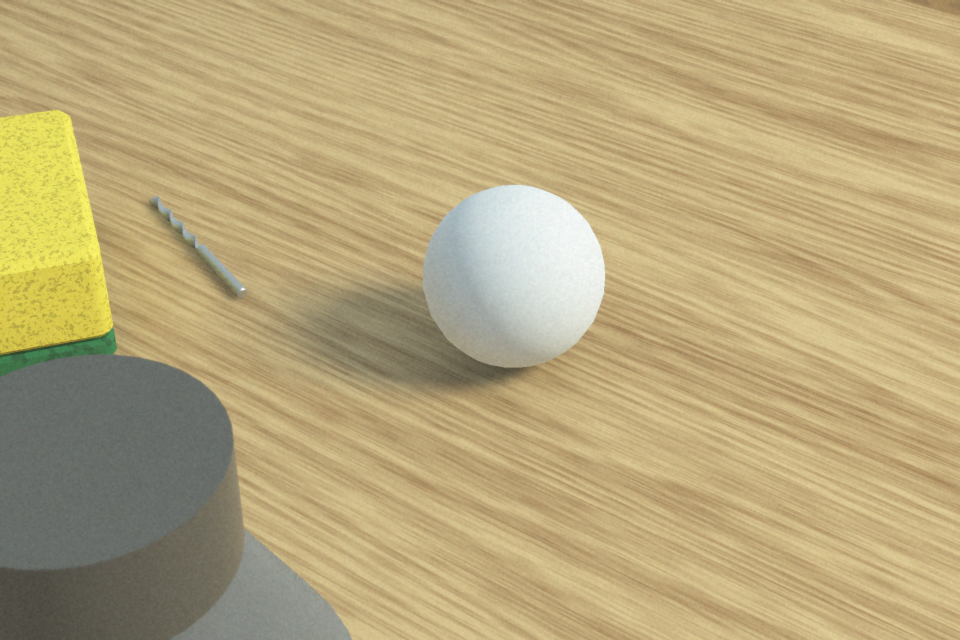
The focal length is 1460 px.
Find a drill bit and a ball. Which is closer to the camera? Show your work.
Drill bit: at (202, 250), depth ≈ 38.2 cm
Ball: at (513, 276), depth ≈ 32.1 cm
Depths: 32.1 < 38.2
Closer: ball
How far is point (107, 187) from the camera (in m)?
0.411
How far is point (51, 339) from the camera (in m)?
0.341
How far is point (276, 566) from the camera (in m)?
0.159
